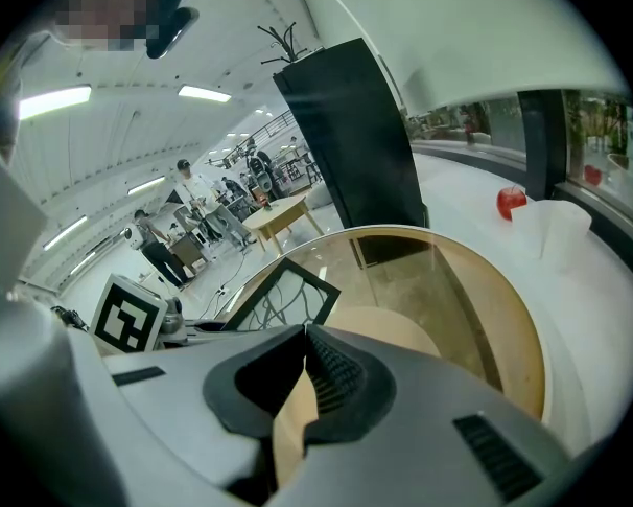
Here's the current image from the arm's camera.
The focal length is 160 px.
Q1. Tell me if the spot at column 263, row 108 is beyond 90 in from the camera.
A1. yes

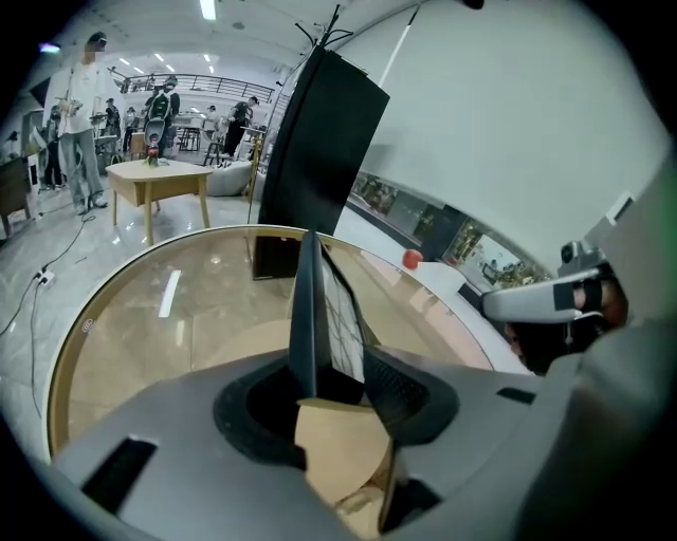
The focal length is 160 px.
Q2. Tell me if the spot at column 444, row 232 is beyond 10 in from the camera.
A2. yes

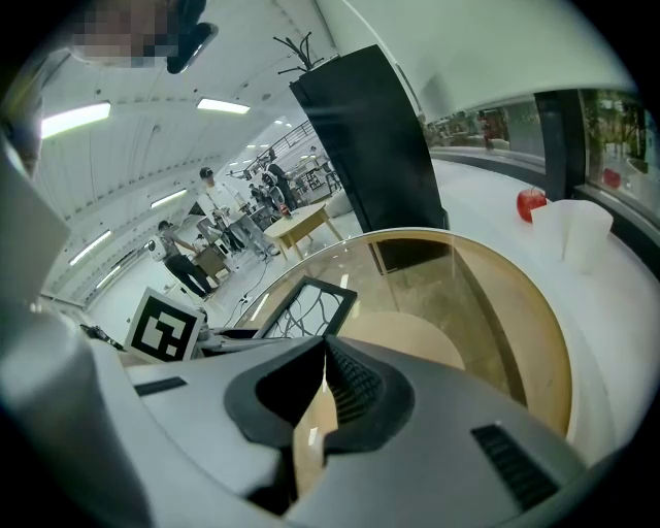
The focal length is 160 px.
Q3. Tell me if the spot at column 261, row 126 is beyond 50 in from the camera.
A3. yes

